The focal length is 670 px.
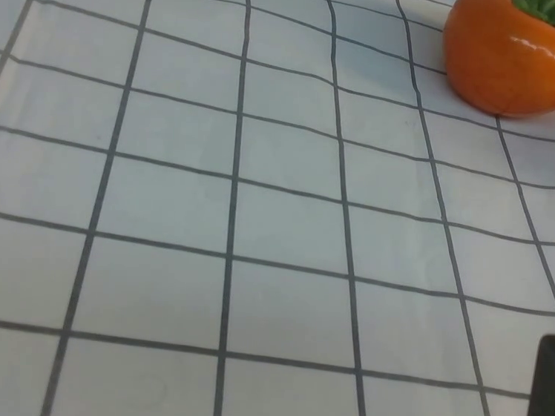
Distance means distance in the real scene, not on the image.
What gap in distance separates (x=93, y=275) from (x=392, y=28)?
25.3 centimetres

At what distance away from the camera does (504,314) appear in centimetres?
26.9

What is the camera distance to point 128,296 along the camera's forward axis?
0.22 m

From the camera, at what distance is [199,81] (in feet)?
1.00

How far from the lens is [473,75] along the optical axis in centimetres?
34.4

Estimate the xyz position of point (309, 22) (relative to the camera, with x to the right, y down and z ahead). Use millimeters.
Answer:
(17, -102, 370)

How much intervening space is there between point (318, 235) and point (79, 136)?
98 millimetres

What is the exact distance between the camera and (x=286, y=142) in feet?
0.97

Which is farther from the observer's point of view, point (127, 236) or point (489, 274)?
point (489, 274)

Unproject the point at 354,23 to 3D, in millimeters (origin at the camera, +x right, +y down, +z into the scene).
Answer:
(44, -107, 385)

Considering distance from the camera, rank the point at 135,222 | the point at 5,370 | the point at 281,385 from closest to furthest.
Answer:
the point at 5,370 → the point at 281,385 → the point at 135,222

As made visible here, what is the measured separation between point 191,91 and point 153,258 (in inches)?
3.72

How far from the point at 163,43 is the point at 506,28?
0.552 feet

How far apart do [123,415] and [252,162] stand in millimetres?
121

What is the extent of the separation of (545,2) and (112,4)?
0.726 feet

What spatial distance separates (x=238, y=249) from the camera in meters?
0.25

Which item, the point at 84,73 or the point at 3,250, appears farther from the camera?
the point at 84,73

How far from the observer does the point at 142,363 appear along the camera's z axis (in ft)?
0.67

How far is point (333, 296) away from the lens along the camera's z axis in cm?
24.6

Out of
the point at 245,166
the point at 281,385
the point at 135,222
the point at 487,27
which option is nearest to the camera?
the point at 281,385

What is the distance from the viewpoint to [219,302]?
0.750 feet

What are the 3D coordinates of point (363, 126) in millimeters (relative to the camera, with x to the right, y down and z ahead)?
(42, -40, 323)

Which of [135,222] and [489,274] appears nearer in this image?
[135,222]
